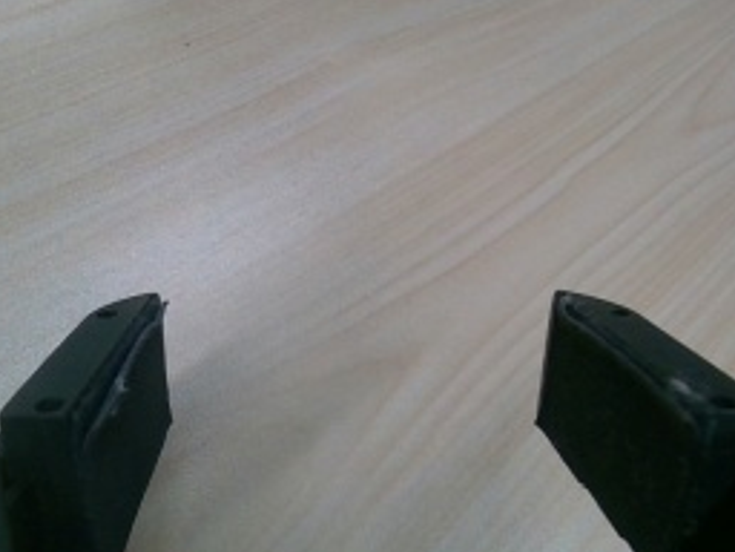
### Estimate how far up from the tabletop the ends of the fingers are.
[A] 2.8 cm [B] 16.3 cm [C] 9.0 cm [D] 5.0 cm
[A] 2.8 cm

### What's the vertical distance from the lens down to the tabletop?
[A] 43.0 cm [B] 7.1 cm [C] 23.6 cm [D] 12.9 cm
[D] 12.9 cm

